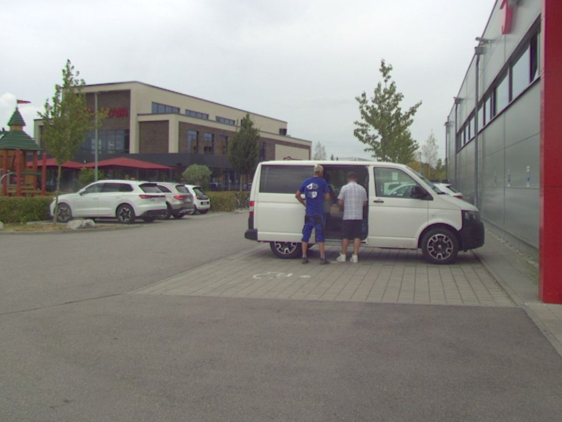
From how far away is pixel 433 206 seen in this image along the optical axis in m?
10.1

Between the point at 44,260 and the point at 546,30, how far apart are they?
32.2 ft

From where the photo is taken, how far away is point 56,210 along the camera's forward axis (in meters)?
19.2

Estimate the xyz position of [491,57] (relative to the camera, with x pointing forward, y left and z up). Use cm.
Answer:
(1641, -664, 470)

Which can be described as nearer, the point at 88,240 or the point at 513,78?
the point at 513,78

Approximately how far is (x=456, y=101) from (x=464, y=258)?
71.3 ft

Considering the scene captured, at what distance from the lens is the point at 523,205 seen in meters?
11.3

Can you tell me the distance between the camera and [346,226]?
10.3 m

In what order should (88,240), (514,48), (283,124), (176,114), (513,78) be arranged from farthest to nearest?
1. (283,124)
2. (176,114)
3. (88,240)
4. (513,78)
5. (514,48)

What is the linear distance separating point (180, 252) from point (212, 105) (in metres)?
41.7

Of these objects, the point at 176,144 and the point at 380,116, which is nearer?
the point at 380,116

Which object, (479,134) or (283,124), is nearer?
(479,134)

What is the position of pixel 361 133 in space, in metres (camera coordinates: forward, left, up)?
(17.96, -2.74, 2.58)

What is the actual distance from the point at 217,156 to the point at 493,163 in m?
33.1

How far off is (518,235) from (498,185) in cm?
329

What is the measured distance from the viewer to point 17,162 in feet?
90.9

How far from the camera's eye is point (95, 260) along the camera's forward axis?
10957mm

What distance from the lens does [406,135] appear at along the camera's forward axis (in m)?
18.7

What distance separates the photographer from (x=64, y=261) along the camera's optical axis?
424 inches

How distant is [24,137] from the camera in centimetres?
2597

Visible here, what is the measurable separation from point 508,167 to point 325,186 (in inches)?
231

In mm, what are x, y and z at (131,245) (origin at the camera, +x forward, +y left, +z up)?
(13863, 3842, -837)

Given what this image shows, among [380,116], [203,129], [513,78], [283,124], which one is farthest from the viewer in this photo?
[283,124]
